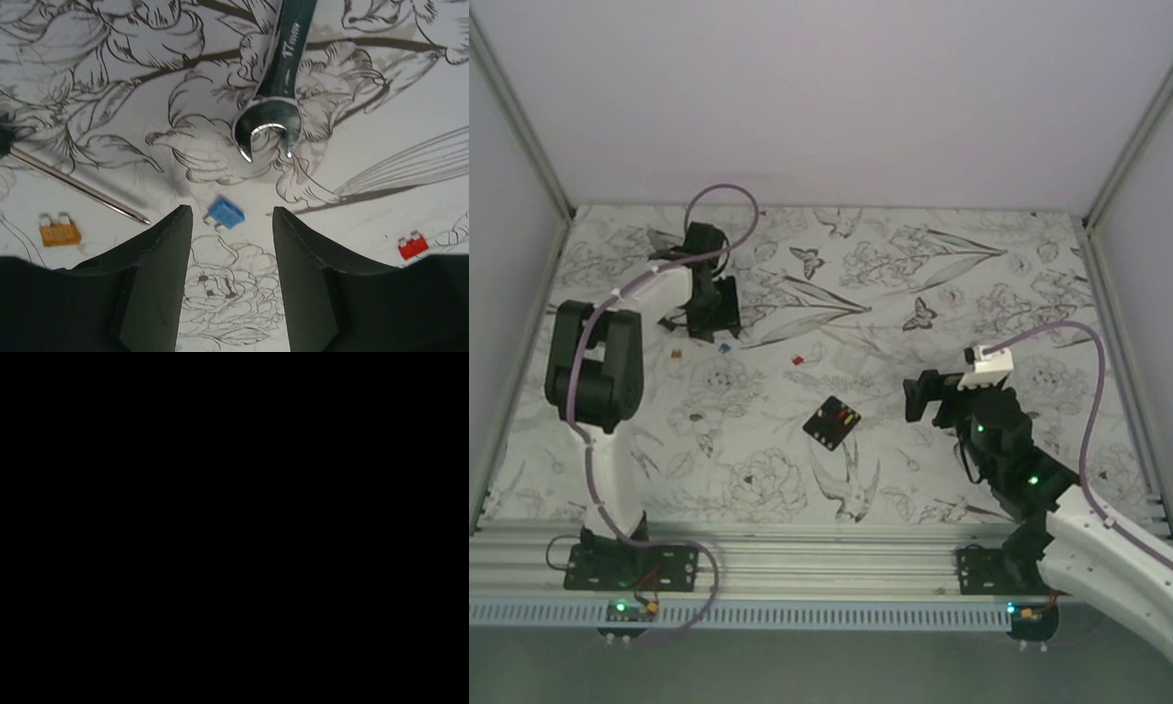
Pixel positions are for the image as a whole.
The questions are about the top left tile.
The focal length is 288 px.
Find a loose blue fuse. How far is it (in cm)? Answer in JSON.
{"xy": [223, 211], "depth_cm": 16.5}
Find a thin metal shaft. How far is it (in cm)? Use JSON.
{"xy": [81, 188], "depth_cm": 14.1}
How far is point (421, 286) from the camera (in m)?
0.034
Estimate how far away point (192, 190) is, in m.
0.157
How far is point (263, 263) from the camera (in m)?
0.196
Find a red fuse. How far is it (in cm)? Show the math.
Position in the image: (412, 247)
Edge pixels: (399, 252), (424, 238)
Apparent span = √((424 − 399)² + (252 − 238)²) = 29 px
Actual span ≈ 2.0 cm
Distance from the camera = focal length × actual span ÷ apparent span = 288 × 2.0 ÷ 29 = 19.9 cm
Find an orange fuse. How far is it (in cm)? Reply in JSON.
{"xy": [61, 231], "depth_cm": 15.7}
